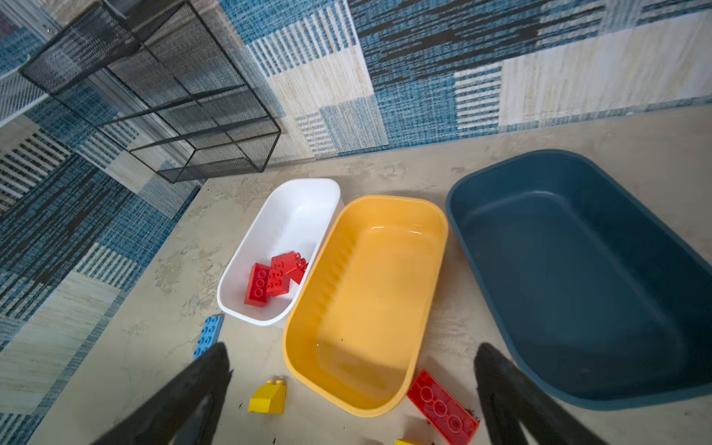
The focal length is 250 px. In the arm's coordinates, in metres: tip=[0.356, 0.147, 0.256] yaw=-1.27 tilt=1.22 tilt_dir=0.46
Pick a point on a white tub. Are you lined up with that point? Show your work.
White tub: pixel (290, 226)
Where the gripper would land if it went straight down: (433, 418)
Error right in the image ≈ -0.221 m
Error up in the image ≈ 0.304 m
Image right, in the arm's axes = (cos(yaw), sin(yaw)) = (cos(-1.27), sin(-1.27)) = (0.296, -0.955)
Image up, in the arm's axes = (-sin(yaw), cos(yaw)) = (0.955, 0.296)
Move = error right · image right + error up · image up = -0.221 · (0.296, -0.955) + 0.304 · (0.955, 0.296) = (0.225, 0.301) m
New position = tip + move = (0.356, 0.147) + (0.225, 0.301) = (0.581, 0.448) m
Length of the move = √(0.225² + 0.301²) = 0.376 m
Lined up (within 0.02 m)? 0.376 ≥ 0.02, so no
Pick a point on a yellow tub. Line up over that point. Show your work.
Yellow tub: pixel (354, 329)
Where the gripper would land if it went straight down: (433, 418)
Error right in the image ≈ -0.087 m
Error up in the image ≈ 0.096 m
Image right, in the arm's axes = (cos(yaw), sin(yaw)) = (cos(-1.27), sin(-1.27)) = (0.296, -0.955)
Image up, in the arm's axes = (-sin(yaw), cos(yaw)) = (0.955, 0.296)
Move = error right · image right + error up · image up = -0.087 · (0.296, -0.955) + 0.096 · (0.955, 0.296) = (0.066, 0.112) m
New position = tip + move = (0.356, 0.147) + (0.066, 0.112) = (0.422, 0.259) m
Length of the move = √(0.066² + 0.112²) = 0.130 m
Lined up before the move (within 0.02 m)? 0.130 ≥ 0.02, so no
